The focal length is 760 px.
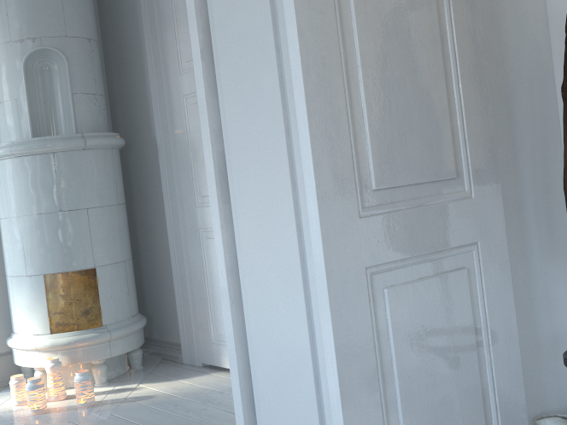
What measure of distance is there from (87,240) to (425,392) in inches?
99.9

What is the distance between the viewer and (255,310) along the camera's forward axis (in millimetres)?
1838

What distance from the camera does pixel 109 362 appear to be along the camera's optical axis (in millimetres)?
4094

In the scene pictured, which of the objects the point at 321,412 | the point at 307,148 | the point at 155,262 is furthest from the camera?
the point at 155,262

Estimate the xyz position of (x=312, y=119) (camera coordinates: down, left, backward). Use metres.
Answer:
(-0.20, -0.06, -1.61)

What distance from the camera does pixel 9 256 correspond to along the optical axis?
3.98m

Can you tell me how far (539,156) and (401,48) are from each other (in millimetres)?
742

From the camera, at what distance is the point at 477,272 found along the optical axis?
77.6 inches

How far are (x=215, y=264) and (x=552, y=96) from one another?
2076 millimetres

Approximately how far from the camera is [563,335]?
93.3 inches

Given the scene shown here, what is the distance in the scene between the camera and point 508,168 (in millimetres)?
2225

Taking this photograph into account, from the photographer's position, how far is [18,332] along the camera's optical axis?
13.1 feet

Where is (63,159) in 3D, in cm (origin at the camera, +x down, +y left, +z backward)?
(-28, 115, -388)

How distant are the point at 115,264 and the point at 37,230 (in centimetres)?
46

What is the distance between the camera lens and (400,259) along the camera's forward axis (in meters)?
1.78

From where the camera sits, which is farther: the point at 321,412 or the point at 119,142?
the point at 119,142

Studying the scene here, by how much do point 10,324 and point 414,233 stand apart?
3160 millimetres

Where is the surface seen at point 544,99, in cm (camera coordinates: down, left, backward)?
(-35, -79, -236)

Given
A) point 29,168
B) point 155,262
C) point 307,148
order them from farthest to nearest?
1. point 155,262
2. point 29,168
3. point 307,148

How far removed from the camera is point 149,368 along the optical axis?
4.27m

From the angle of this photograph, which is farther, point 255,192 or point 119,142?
point 119,142

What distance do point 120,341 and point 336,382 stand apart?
8.57 ft

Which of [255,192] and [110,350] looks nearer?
[255,192]
